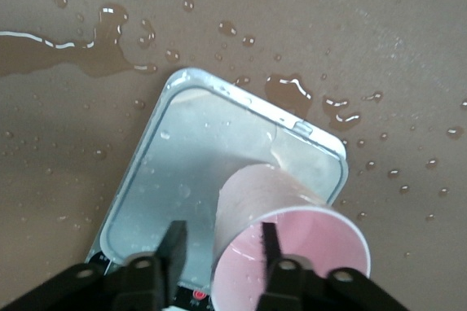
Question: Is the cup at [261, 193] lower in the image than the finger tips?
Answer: no

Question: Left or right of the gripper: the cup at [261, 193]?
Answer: right

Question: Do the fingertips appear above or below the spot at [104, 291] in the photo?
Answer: above

